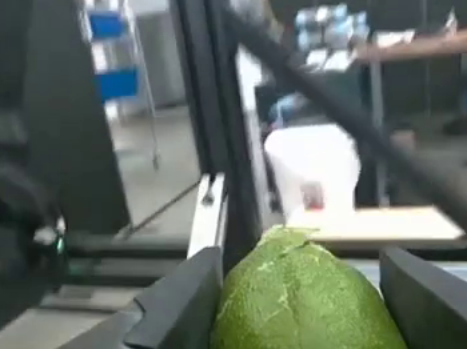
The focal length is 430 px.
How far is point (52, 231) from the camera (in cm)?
44.1
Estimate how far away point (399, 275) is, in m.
0.09
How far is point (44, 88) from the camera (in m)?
2.18
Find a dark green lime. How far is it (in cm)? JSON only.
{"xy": [300, 337], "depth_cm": 7.6}
